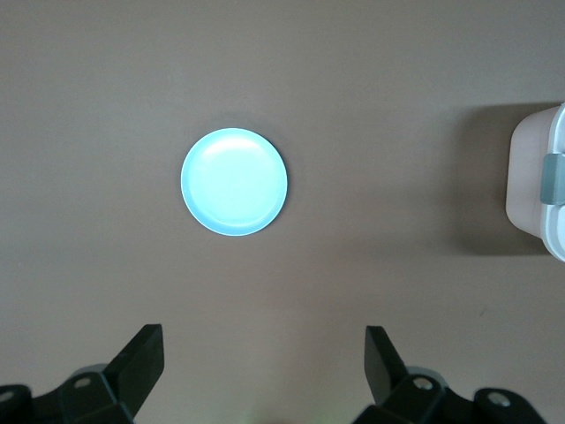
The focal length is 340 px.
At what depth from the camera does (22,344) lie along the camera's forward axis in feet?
2.254

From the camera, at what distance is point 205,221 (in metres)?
0.607

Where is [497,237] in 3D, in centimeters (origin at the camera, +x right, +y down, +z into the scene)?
(37.3, 3.8, 59.7)

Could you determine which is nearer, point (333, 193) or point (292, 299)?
point (333, 193)

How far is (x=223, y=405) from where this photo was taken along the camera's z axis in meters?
0.689

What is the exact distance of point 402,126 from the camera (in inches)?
22.53

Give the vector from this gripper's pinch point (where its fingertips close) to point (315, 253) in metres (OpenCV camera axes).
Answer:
(0.065, 0.005, 0.456)

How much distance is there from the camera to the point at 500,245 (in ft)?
1.968

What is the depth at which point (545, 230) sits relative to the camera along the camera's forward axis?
449mm

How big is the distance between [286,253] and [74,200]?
0.402 m

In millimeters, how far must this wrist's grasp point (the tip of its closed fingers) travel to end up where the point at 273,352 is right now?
536

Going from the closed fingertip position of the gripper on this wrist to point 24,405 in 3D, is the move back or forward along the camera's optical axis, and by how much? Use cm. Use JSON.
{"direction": "back", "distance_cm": 6.7}

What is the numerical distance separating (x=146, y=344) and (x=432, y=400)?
103 mm

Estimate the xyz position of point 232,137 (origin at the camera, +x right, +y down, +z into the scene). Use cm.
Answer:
(-8.9, -13.3, 58.1)

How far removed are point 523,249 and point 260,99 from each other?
0.528 metres

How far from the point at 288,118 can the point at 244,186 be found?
0.139 meters

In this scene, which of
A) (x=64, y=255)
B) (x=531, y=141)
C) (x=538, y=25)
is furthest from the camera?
(x=64, y=255)

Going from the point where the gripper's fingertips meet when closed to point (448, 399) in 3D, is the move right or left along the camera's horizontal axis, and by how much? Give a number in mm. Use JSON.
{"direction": "right", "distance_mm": 59}

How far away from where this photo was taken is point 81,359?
68.7cm

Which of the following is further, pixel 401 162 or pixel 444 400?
pixel 401 162

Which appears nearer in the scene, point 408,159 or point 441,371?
point 408,159

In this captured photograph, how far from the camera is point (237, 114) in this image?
22.96 inches

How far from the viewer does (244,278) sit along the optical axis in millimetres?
636

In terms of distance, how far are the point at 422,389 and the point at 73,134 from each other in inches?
26.85

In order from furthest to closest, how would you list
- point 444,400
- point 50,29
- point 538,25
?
point 50,29, point 538,25, point 444,400

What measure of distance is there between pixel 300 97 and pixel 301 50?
0.243 ft

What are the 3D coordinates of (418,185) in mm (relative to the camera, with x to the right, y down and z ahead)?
(230, -52, 589)
